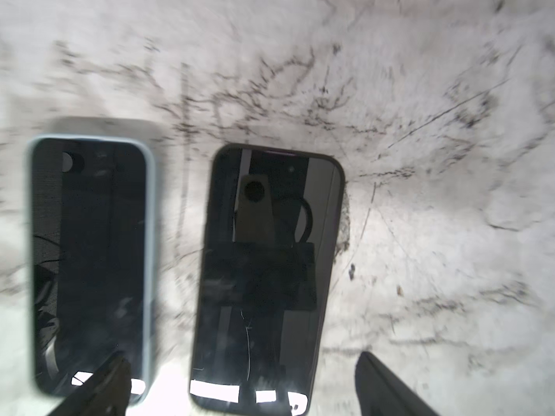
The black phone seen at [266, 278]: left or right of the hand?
Right.
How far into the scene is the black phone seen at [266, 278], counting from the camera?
Around 15.5 cm.
